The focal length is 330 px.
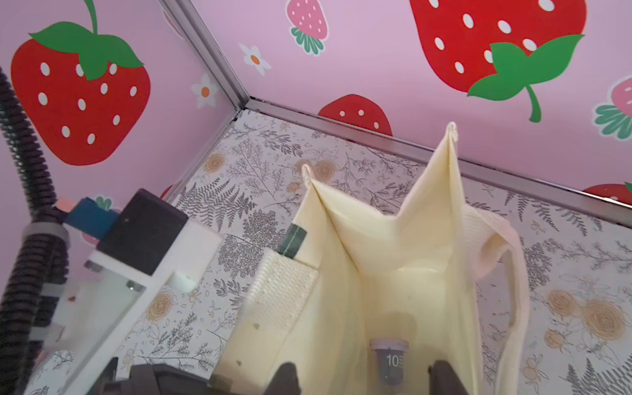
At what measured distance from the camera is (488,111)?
403 mm

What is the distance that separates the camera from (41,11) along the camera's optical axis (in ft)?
1.56

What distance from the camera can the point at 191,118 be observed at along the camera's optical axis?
689 millimetres

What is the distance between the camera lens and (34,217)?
139 millimetres

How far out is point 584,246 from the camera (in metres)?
0.36

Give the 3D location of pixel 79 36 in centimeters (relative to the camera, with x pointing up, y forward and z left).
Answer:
(21.0, 51.5, 32.2)

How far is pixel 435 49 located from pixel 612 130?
0.21 m

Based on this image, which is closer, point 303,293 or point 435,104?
point 303,293

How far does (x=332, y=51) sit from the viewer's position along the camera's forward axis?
488 millimetres

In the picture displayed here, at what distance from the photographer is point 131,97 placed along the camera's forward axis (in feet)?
1.95

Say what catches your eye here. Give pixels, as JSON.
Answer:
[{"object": "bag", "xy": [408, 234]}, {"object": "purple hourglass", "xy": [390, 359]}]

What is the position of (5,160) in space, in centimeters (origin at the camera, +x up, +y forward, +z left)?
(4.5, 49.9, 39.8)

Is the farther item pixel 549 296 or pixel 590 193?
pixel 590 193

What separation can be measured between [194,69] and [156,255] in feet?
1.87

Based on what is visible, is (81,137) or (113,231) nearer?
(113,231)

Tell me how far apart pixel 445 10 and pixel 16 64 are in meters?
0.53

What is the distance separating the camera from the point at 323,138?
59.1 cm

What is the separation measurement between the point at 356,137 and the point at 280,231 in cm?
19.5
